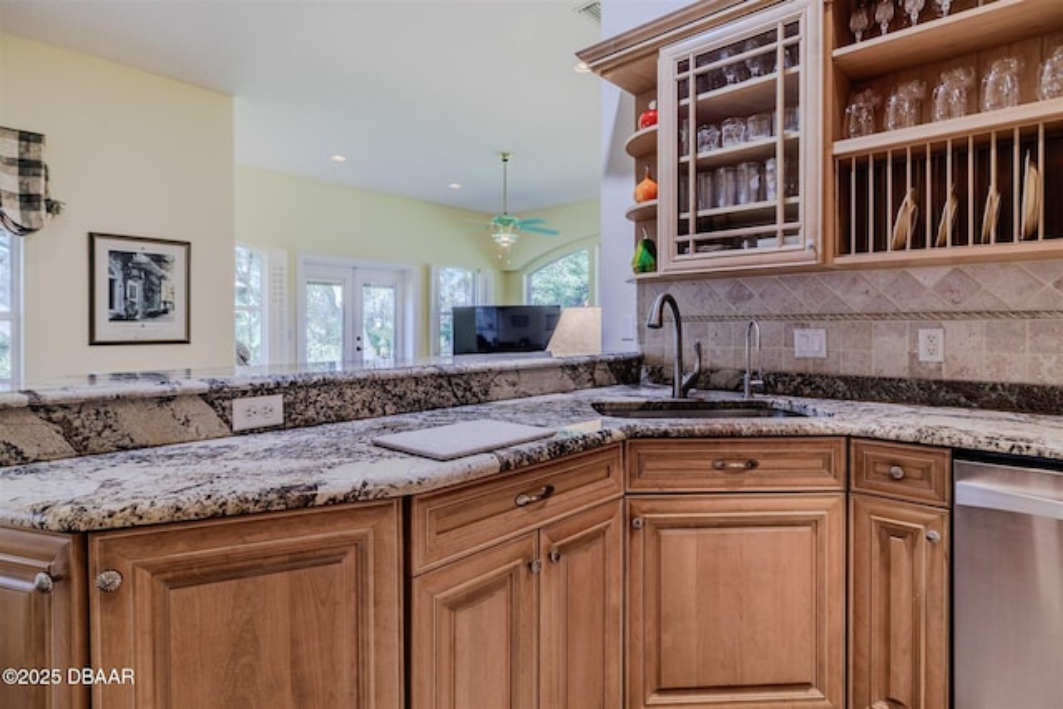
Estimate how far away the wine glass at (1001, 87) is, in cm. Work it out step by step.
Endpoints: (1002, 57), (1001, 109)
Real size ~ 14.6 cm
Size in the image = sqrt((1002 - 1001)**2 + (109 - 57)**2) = 52 px
Focal length ~ 590 px
Depth = focal length * real size / size in the image = 590 * 14.6 / 52 = 165.7 cm
